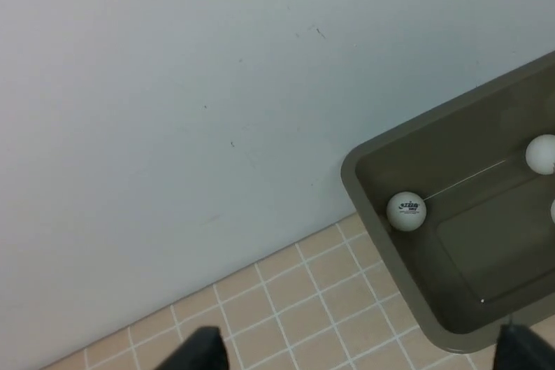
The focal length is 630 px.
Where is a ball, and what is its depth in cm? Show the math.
Pixel: (548, 150)
Edges: (546, 134), (546, 174)
Apparent span = 174 - 134 = 40 px
Physical span: about 4.0 cm
Distance = focal length * physical span / apparent span = 630 * 4.0 / 40 = 63.0 cm
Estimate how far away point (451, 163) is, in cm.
64.2
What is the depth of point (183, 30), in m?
0.438
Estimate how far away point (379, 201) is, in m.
0.632
